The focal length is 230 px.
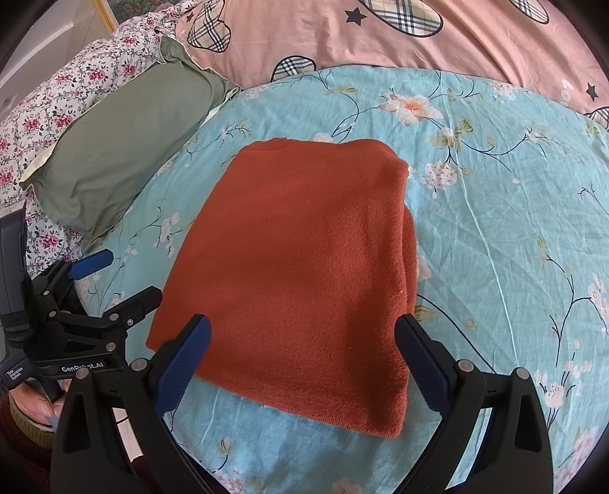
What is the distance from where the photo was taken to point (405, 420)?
0.395 feet

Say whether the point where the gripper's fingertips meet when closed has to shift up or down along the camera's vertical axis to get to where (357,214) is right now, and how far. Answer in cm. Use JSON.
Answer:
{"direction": "up", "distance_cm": 6.6}

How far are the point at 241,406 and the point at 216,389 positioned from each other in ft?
0.099

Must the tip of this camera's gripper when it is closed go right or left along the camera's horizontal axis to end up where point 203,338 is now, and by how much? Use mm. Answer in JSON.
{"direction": "left", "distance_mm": 49}

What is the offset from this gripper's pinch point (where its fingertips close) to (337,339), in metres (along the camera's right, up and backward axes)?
(0.024, -0.026, -0.028)

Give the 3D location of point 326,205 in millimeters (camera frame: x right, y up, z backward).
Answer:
(20, 41, -202)

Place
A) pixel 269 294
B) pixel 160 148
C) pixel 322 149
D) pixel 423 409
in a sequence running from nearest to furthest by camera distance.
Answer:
pixel 423 409 → pixel 269 294 → pixel 322 149 → pixel 160 148

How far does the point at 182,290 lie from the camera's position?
8.19 inches

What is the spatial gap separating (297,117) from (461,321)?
0.414 m

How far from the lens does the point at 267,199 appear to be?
0.229 meters

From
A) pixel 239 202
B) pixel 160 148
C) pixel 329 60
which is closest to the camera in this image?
pixel 239 202

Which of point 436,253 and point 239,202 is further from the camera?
point 239,202

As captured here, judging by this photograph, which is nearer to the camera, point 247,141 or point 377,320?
point 377,320

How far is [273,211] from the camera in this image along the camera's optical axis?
217 millimetres

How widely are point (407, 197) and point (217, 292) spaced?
22.2 cm

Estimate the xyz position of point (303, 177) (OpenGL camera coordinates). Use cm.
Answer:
(0.0, 7.5, -23.2)

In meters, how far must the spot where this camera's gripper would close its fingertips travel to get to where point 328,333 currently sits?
0.042

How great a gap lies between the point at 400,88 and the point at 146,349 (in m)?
0.582

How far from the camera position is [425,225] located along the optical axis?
0.218 metres

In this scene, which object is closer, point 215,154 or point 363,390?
point 363,390

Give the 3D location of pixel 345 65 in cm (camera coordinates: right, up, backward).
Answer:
(9.6, 42.3, -40.1)

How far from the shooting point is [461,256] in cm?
18.0

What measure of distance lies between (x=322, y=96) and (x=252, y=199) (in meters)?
0.321

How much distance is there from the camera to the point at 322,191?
0.212 metres

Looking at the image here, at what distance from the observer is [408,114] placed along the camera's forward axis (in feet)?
1.001

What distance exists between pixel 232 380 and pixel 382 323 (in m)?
0.122

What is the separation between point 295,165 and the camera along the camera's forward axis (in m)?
0.255
